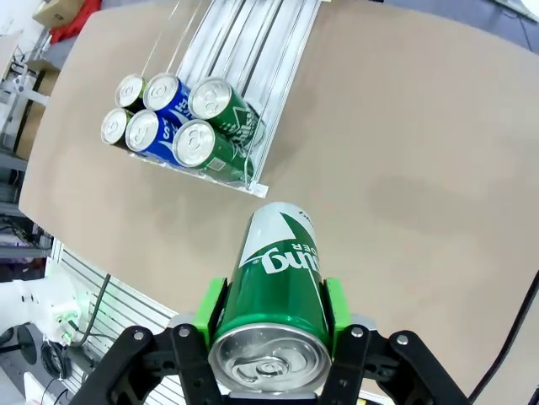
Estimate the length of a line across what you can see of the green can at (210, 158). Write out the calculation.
Actual size ≈ 4.6 cm
Edges: (201, 171), (226, 138)
Size in the image = √((226 − 201)² + (171 − 138)²) = 41 px
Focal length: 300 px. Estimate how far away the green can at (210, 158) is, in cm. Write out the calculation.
Distance = focal length × actual size / size in the image = 300 × 4.6 / 41 = 33.7 cm
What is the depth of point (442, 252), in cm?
35.5
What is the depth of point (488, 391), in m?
0.31
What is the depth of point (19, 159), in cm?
128.8
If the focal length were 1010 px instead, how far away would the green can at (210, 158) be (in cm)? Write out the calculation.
Distance = focal length × actual size / size in the image = 1010 × 4.6 / 41 = 113.3 cm
